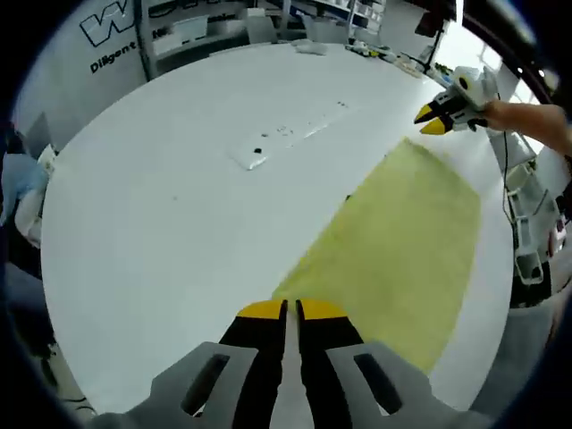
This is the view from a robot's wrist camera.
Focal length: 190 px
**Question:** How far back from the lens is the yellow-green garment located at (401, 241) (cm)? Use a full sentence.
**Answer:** From where the picture was taken, the yellow-green garment located at (401, 241) is about 19.5 cm away.

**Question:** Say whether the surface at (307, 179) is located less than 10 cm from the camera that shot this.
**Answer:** No

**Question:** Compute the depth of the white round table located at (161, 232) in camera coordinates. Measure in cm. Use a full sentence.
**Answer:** From the viewpoint of this photo, the white round table located at (161, 232) is 17.4 cm away.

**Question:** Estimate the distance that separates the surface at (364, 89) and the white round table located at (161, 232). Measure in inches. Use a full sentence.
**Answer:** The surface at (364, 89) and the white round table located at (161, 232) are 21.8 in apart.

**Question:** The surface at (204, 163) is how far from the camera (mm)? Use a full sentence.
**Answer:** The range from the camera to the surface at (204, 163) is 224 mm.

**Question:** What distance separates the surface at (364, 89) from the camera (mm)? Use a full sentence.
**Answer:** The surface at (364, 89) lies at roughly 411 mm from the camera.

